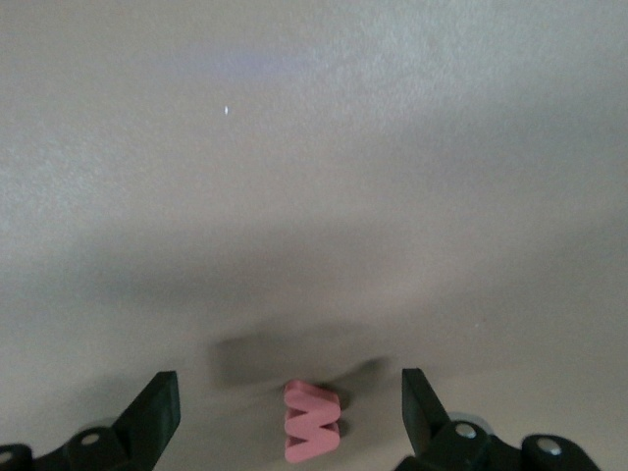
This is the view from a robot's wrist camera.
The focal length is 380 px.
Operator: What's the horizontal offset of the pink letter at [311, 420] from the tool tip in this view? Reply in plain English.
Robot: Maybe 0.009 m right.
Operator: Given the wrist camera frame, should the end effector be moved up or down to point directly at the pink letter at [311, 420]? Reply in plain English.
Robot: Down, toward the pink letter at [311, 420].
